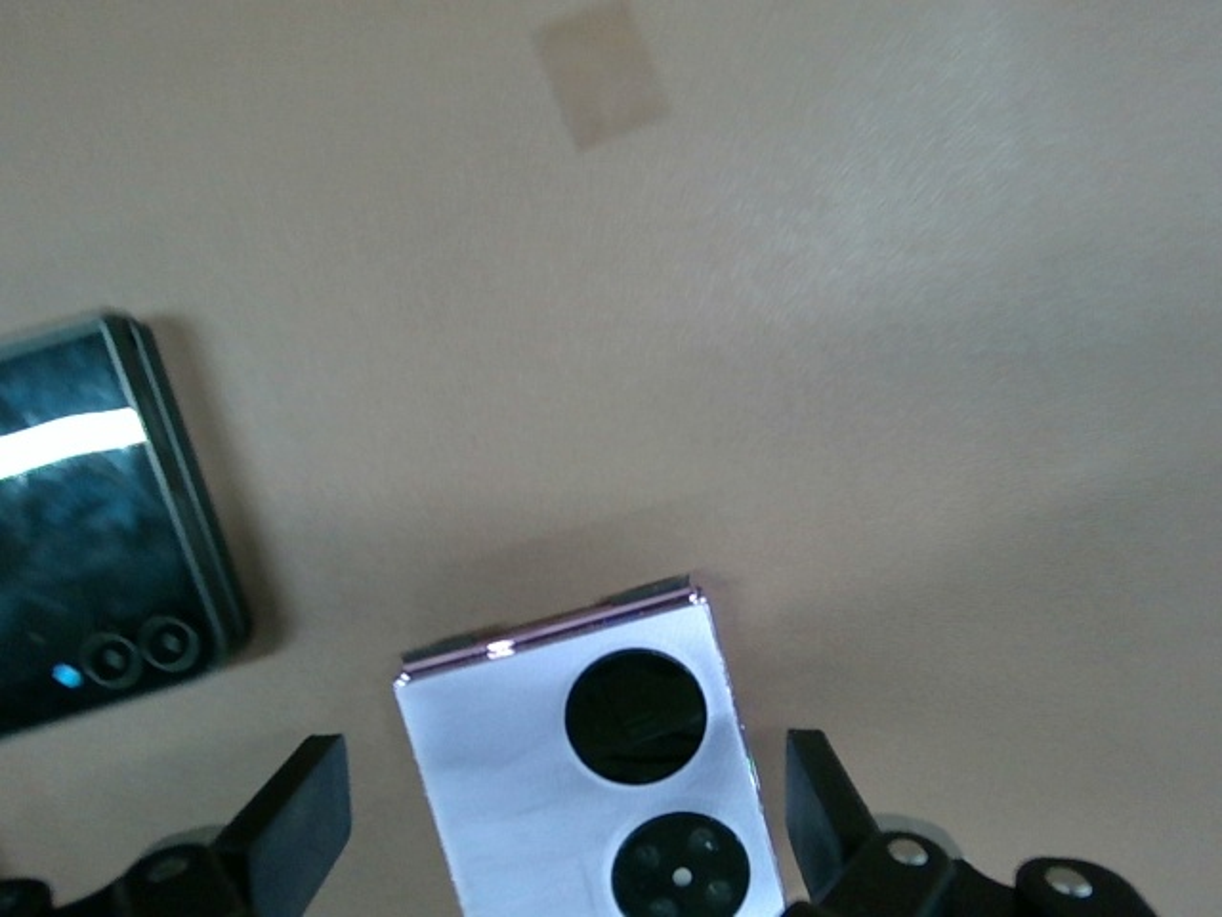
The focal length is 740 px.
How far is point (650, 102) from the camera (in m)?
0.171
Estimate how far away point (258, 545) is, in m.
0.177
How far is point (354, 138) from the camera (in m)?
0.170
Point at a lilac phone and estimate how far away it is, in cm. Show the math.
Location: (594, 765)
Endpoints: (437, 825), (743, 742)
Size in pixels = √((743 - 437)² + (825 - 742)²) = 317 px
Actual size ≈ 7.2 cm
Depth = focal length × actual size / size in pixels = 740 × 7.2 / 317 = 16.8 cm
